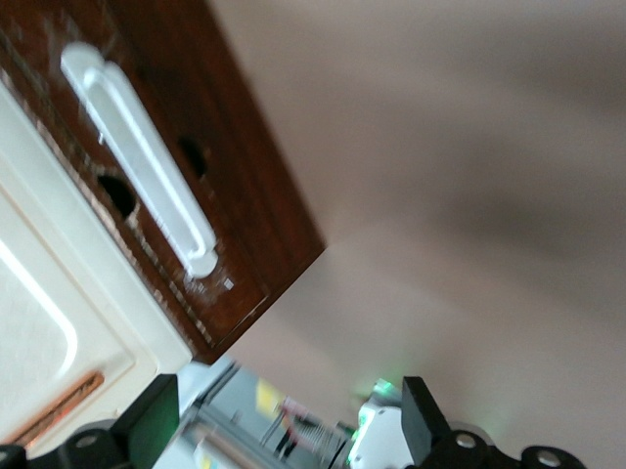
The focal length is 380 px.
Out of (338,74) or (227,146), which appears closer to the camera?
(338,74)

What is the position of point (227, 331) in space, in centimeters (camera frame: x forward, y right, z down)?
(37.7, -8.8, 9.1)

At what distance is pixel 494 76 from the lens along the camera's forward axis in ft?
0.945

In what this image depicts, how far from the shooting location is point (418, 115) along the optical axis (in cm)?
33.8

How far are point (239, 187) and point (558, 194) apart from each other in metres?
0.296

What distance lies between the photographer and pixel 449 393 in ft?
1.755

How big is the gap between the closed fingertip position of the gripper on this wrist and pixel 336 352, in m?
0.497

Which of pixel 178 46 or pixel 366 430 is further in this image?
pixel 366 430

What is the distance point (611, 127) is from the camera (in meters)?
0.267

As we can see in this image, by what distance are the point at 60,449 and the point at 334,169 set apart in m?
0.362

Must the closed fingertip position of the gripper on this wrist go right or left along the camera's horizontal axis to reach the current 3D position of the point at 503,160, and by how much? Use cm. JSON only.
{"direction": "right", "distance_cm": 17.0}

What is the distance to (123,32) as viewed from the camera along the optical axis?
322 millimetres

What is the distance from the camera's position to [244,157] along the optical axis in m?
0.408

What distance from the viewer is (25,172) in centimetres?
27.3

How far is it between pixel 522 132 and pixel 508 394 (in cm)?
33.6

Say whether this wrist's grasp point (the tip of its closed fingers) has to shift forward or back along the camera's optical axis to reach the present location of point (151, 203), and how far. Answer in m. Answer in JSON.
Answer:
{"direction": "forward", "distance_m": 0.156}

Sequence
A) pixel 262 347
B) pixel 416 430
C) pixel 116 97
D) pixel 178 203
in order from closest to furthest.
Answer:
pixel 416 430, pixel 116 97, pixel 178 203, pixel 262 347

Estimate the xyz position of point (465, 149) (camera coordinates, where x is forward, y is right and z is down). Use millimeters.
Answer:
(331, 131, -80)

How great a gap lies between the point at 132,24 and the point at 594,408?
600mm

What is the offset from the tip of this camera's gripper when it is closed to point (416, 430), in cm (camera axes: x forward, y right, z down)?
(-3.9, 4.5, 1.1)

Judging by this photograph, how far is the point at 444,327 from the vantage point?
0.467 metres

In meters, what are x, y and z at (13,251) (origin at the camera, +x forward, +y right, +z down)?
(0.266, -0.213, 0.008)

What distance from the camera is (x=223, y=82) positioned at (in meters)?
0.398

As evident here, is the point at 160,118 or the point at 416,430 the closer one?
the point at 416,430

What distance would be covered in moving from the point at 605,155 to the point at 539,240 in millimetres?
90

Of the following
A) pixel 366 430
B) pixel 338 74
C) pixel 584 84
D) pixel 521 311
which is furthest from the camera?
pixel 366 430

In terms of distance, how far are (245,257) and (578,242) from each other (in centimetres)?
30.9
